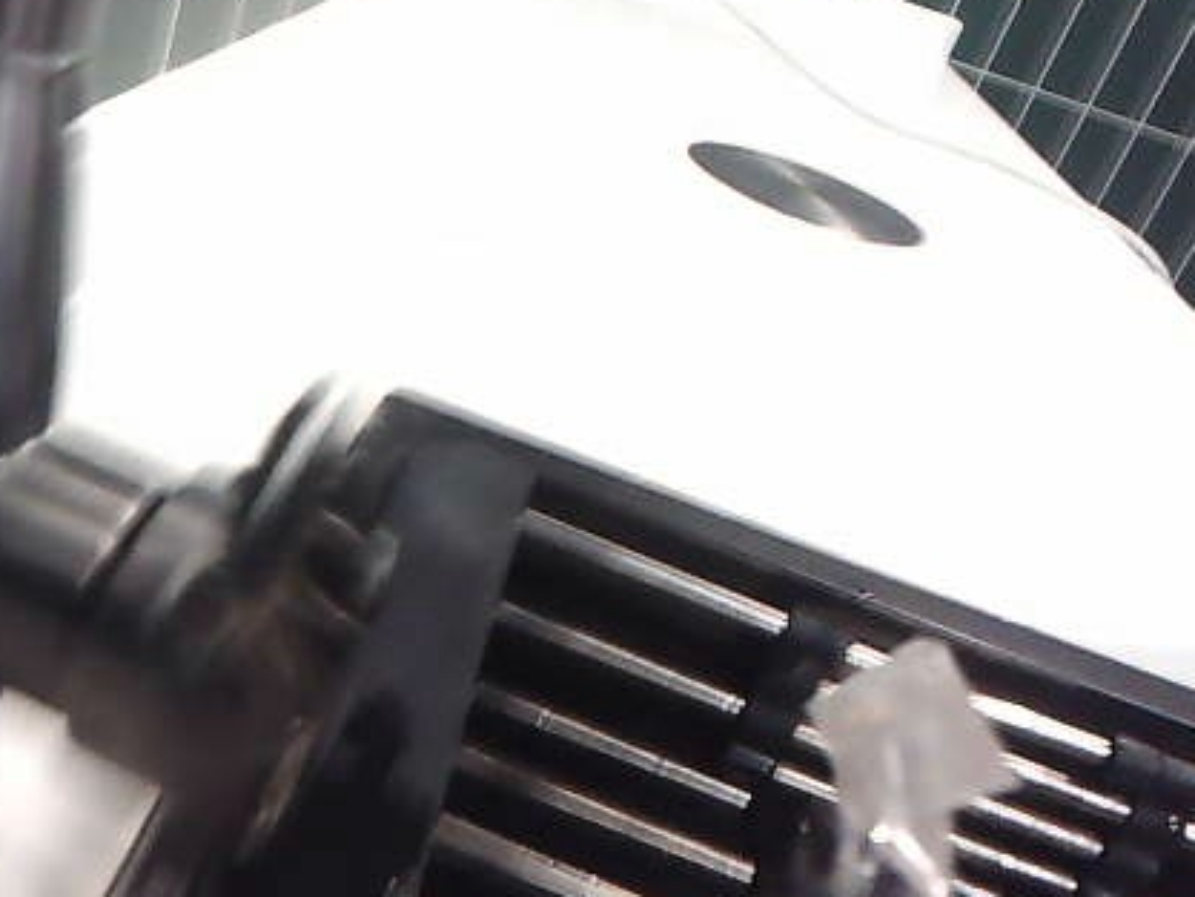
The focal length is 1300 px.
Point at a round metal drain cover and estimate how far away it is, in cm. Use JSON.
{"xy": [778, 181], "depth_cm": 88.5}
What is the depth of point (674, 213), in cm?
74.6
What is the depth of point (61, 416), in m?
0.191
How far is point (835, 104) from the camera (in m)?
1.237
